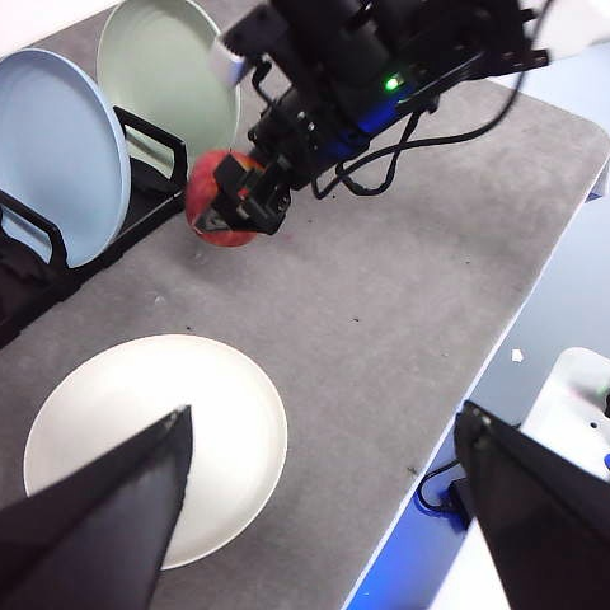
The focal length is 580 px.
(1) would 10 centimeters of forward travel leave the gripper short of the plate at (216, 445)
(Y/N)
Solution: Y
(2) What planar nudge makes the fingers point straight at the plate at (216, 445)? Answer in a sentence.
Solution: 9.2 centimeters to the left and 20.6 centimeters down should do it.
(3) I need to know whether the apple at (201, 187) is less than 50 centimeters from the hand's fingertips. (Y/N)
Solution: Y
